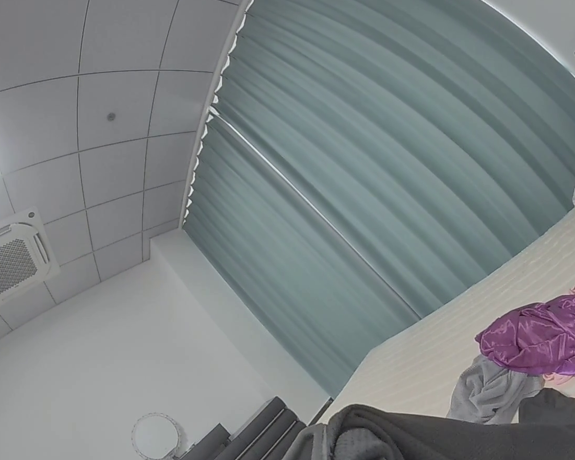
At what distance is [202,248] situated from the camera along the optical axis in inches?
133.23

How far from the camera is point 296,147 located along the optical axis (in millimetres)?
2030

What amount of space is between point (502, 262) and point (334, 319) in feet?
4.78

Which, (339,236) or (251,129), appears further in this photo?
(251,129)

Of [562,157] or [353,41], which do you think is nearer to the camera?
[562,157]

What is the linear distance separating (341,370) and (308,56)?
107.15 inches

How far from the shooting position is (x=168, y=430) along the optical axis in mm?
2159

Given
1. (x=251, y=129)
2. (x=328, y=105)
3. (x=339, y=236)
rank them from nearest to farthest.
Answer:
(x=328, y=105) < (x=339, y=236) < (x=251, y=129)

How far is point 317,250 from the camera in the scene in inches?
85.96

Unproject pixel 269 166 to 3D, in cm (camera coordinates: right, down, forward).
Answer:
(-14.9, -52.2, 225.7)

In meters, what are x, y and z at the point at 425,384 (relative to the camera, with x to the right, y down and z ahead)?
(0.452, 0.498, 0.719)

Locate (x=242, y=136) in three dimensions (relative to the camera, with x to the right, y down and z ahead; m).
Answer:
(-0.398, -0.811, 2.361)

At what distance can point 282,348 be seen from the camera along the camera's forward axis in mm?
2893

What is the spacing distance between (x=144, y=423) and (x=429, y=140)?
337.5 centimetres

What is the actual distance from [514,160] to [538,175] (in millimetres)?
153

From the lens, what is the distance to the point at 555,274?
1.878ft

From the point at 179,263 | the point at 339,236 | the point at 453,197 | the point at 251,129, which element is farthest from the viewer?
the point at 179,263

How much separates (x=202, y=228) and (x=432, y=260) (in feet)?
8.38

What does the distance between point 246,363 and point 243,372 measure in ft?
0.49

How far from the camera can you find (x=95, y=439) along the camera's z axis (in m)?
1.86

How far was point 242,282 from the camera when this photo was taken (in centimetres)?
302.7

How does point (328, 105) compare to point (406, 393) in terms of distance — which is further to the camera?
point (328, 105)

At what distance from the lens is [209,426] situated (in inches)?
90.80
